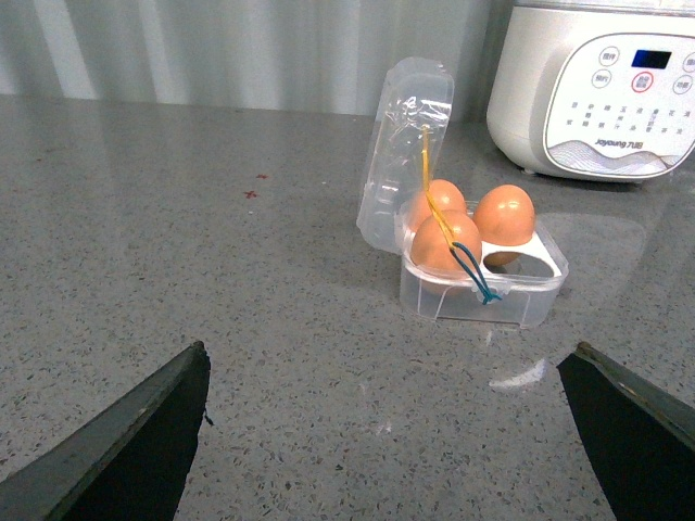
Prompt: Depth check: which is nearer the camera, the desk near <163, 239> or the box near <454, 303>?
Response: The box.

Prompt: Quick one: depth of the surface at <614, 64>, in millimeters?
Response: Approx. 399 mm.

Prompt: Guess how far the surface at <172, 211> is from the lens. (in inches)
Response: Approx. 14.9 in.

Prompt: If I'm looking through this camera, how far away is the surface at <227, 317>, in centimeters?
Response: Approx. 26.1 cm.

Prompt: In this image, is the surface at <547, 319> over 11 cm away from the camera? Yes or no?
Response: Yes.

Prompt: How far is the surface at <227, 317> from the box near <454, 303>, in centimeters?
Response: Approx. 13.7 cm.

